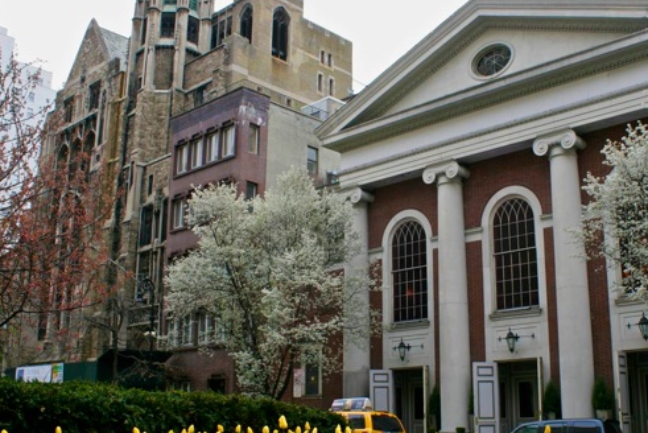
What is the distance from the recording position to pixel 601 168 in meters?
28.8

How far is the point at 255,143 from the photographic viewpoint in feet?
152

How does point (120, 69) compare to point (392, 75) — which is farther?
point (120, 69)

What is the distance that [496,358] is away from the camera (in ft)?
99.4

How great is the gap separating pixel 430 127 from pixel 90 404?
23.2 meters

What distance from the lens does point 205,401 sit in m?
15.9

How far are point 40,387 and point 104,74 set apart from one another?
2439 inches

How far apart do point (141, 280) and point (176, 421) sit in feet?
130

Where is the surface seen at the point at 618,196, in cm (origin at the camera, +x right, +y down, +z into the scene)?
(868, -61, 2259)

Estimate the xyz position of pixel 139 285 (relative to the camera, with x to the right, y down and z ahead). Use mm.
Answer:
(-12531, 4730, 53975)

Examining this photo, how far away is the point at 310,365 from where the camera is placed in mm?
35207

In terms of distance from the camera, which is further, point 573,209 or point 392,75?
point 392,75

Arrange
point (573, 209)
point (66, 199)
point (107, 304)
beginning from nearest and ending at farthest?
1. point (66, 199)
2. point (573, 209)
3. point (107, 304)

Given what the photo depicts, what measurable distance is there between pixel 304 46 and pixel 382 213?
1354 inches

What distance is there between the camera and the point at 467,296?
3174cm

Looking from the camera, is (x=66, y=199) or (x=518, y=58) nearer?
(x=66, y=199)

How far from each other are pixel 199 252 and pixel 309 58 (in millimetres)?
35220

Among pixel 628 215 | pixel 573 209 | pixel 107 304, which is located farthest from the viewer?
pixel 107 304

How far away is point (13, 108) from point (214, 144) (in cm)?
3103

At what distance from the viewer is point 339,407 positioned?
1076 inches

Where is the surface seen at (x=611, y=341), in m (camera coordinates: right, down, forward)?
(10.19, 4.42, 27.00)

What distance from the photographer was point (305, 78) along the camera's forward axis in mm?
67173

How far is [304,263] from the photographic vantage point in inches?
1274
